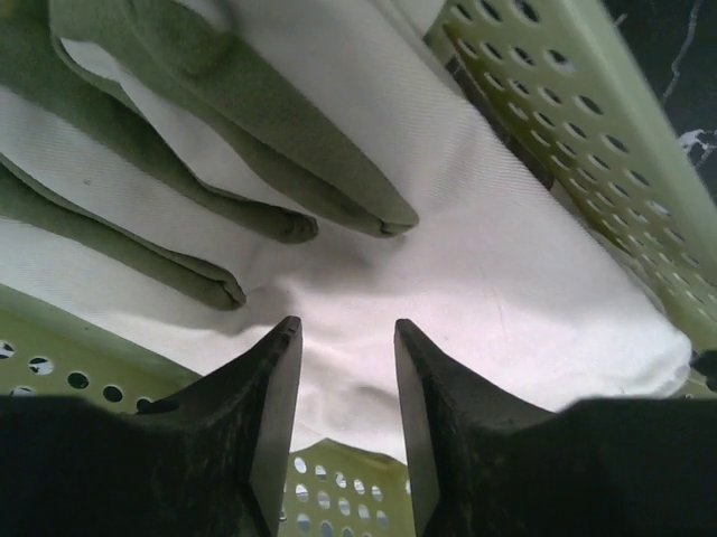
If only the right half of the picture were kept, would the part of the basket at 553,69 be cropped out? no
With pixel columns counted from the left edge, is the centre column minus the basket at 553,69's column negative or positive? negative
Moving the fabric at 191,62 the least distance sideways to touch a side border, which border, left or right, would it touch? left
